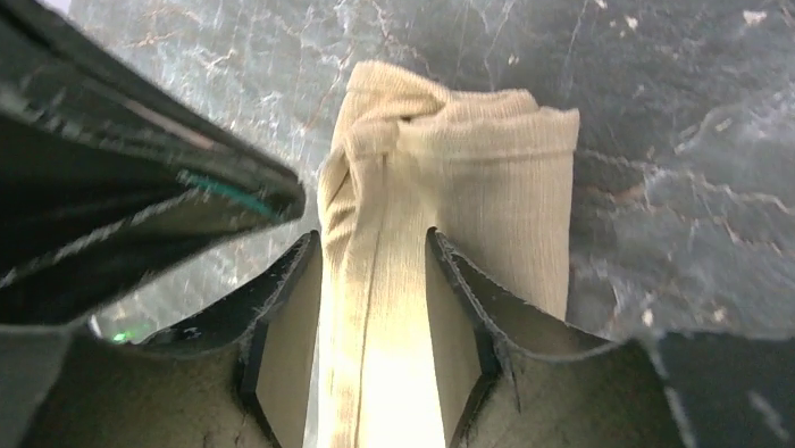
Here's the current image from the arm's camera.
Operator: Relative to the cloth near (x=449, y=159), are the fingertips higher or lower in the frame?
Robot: lower
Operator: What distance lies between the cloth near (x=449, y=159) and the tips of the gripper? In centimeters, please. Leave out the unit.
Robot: 3
